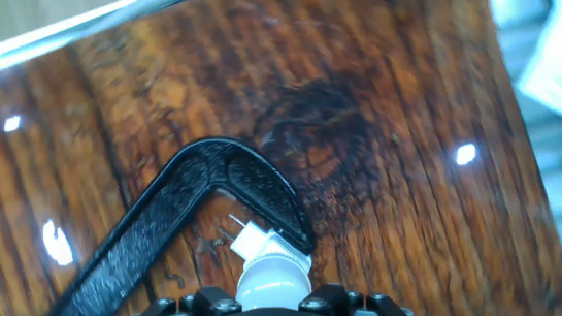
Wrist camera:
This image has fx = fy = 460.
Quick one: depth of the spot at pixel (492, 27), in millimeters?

384 mm.

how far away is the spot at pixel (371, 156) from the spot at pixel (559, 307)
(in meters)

0.208 m.

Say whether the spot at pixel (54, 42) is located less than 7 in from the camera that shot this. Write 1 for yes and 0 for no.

0

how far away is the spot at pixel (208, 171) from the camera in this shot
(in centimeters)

38.6 cm.

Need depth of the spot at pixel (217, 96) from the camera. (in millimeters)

394 mm.

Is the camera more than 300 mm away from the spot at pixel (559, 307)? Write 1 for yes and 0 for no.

1

